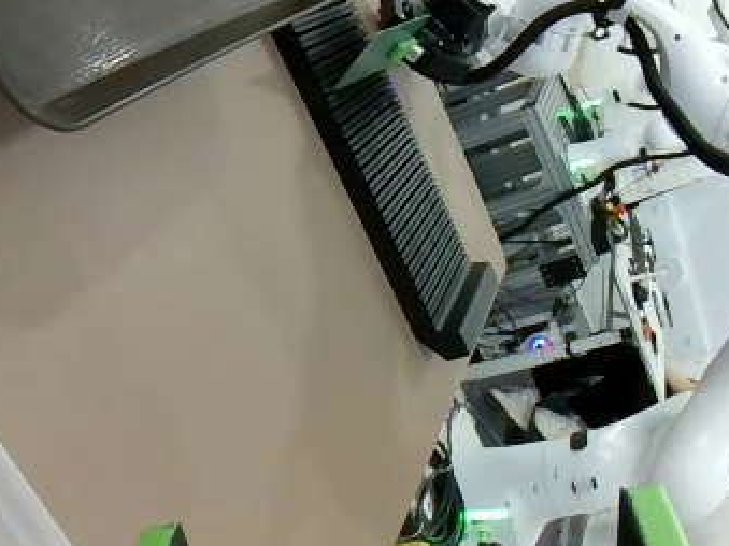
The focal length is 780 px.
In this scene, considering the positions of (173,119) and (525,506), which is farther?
(525,506)

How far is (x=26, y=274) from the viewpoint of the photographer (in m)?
0.40

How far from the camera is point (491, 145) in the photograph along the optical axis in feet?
9.44

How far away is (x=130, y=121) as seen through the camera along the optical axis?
0.51 meters

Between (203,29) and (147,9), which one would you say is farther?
(203,29)

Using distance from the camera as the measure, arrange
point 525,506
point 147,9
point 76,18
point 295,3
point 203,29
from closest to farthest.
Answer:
point 76,18 → point 147,9 → point 203,29 → point 295,3 → point 525,506

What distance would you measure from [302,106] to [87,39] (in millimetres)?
321

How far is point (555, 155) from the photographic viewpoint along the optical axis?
255.3 centimetres

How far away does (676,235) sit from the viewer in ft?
9.09

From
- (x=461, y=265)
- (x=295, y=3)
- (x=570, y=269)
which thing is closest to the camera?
(x=295, y=3)

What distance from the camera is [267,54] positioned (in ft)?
2.30

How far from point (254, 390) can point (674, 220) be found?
8.388 feet

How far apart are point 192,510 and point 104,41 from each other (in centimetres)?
29.1

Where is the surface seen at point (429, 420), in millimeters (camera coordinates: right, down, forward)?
(66, 149, 780)

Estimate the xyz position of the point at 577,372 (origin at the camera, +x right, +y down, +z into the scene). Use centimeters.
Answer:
(87.2, 40.3, 309.0)

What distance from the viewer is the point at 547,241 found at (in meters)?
2.81

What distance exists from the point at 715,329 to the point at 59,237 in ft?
8.88

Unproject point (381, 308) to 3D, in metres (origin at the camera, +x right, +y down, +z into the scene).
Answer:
(0.017, 0.034, 0.758)

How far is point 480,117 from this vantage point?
2826 mm

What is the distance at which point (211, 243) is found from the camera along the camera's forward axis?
0.55 m

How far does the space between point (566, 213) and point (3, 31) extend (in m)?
2.48

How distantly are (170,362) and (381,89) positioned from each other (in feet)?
1.59
